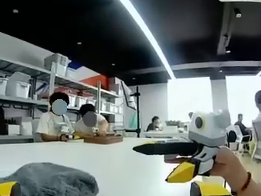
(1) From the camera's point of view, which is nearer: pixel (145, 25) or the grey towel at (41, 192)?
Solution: the grey towel at (41, 192)
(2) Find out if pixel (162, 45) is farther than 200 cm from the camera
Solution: yes
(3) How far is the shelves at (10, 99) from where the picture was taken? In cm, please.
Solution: 176 cm
